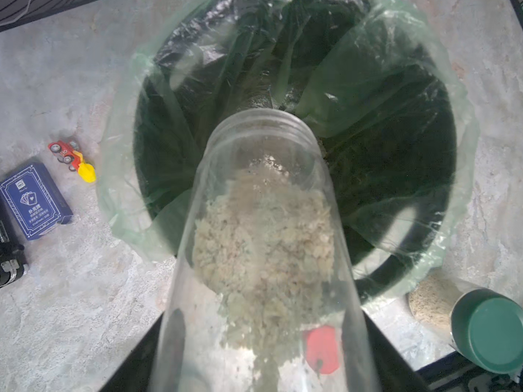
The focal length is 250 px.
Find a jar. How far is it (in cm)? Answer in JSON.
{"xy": [473, 316], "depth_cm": 28.6}
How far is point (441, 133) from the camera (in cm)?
16.1
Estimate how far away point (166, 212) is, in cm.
13.9
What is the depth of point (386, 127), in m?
0.206
